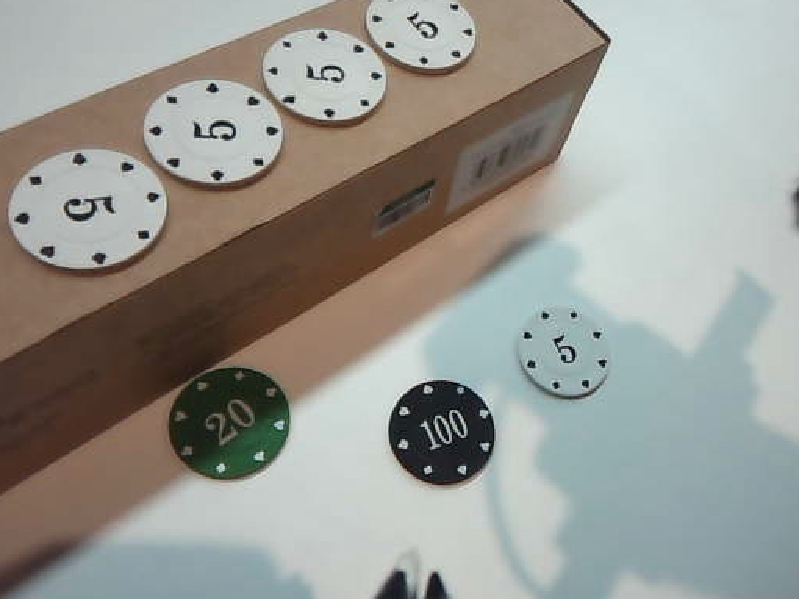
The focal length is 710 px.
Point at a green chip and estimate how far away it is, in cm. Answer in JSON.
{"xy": [230, 413], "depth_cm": 24.2}
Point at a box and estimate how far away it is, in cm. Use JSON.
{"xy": [74, 351], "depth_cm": 18.8}
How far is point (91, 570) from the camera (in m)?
0.21
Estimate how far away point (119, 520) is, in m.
0.22
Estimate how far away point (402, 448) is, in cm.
25.0
